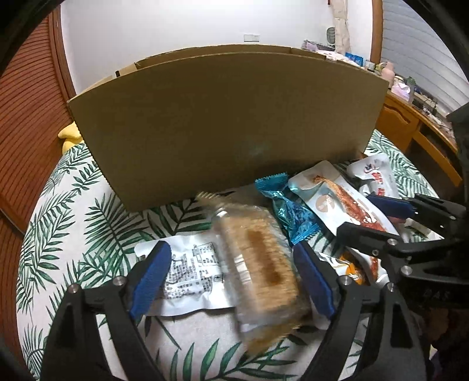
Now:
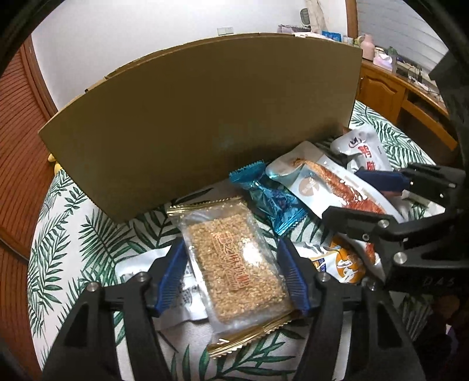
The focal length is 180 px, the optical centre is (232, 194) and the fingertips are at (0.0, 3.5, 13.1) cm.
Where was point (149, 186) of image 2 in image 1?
[172, 180]
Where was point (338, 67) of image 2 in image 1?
[366, 96]
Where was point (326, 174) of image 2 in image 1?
[343, 194]
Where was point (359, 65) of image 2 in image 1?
[383, 96]
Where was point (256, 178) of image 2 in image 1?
[280, 188]
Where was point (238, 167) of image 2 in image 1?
[263, 175]
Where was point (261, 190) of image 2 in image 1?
[284, 200]
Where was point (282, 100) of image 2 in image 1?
[307, 119]
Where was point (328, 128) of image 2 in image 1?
[346, 151]
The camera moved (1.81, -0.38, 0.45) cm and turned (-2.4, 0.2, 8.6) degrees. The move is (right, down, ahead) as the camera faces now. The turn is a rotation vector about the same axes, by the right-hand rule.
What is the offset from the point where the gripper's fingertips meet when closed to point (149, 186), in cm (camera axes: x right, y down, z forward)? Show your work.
Same point in image 1: (172, 180)
Lens distortion: too large to triangulate
Estimated depth ≈ 14.1 cm
Right of the camera ≈ -7.1 cm
Down from the camera ≈ -0.7 cm
From the fingertips = (right, down, depth) − fingertips = (-7.1, -0.7, 14.1) − (0.0, 3.5, 13.1) = (-7.1, -4.2, 1.0) cm
Between the fingers? no
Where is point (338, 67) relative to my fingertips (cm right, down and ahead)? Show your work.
Same point in image 1: (366, 96)
Lens distortion: too large to triangulate
Estimated depth ≈ 11.8 cm
Right of the camera ≈ 10.2 cm
Down from the camera ≈ -12.3 cm
From the fingertips = (right, down, depth) − fingertips = (10.2, -12.3, 11.8) − (0.0, 3.5, 13.1) = (10.2, -15.8, -1.3) cm
Between the fingers? no
